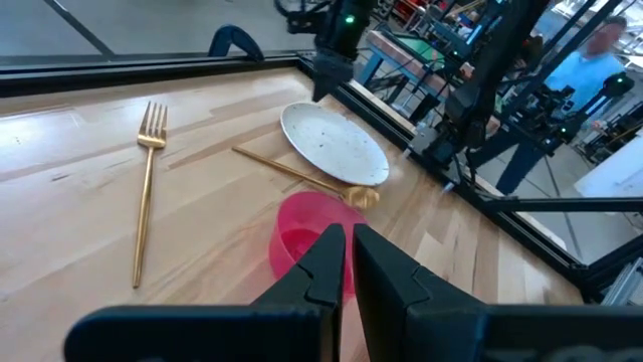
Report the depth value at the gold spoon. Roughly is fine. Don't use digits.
forty-seven centimetres

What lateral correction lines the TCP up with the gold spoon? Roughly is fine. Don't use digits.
right four centimetres

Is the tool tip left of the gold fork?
no

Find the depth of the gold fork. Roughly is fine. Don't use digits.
thirty-six centimetres

